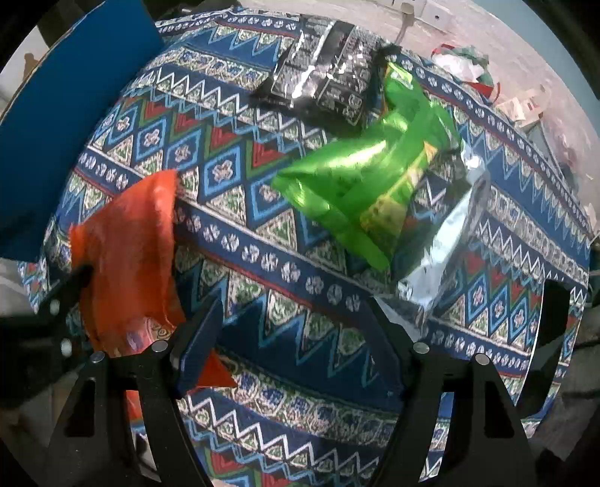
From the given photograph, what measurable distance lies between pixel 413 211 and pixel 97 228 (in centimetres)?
22.5

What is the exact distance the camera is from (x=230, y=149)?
0.150 m

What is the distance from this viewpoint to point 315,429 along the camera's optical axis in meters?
0.113

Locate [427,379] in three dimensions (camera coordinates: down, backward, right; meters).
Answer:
(0.042, -0.053, 0.042)

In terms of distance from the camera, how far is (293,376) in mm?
126

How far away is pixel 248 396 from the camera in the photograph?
12.0cm

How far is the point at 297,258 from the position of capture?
0.143 m

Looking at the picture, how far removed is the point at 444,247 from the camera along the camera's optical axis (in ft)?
0.390

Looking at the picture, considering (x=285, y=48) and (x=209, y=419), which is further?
(x=285, y=48)

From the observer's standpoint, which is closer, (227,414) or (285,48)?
(227,414)

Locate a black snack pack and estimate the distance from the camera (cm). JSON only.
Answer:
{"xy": [323, 71], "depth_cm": 12.5}

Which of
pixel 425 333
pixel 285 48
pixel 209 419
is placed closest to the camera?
pixel 209 419

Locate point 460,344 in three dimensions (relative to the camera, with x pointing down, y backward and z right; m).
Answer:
(0.079, -0.129, 0.131)

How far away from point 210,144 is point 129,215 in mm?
75

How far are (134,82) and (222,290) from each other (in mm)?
233

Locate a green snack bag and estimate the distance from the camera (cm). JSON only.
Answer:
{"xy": [360, 176], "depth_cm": 10.2}

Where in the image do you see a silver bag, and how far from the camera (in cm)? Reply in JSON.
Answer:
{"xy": [446, 240], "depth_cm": 11.9}

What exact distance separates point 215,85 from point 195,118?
0.036m

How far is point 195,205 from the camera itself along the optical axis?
14.4 centimetres

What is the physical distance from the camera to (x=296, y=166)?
0.378 feet
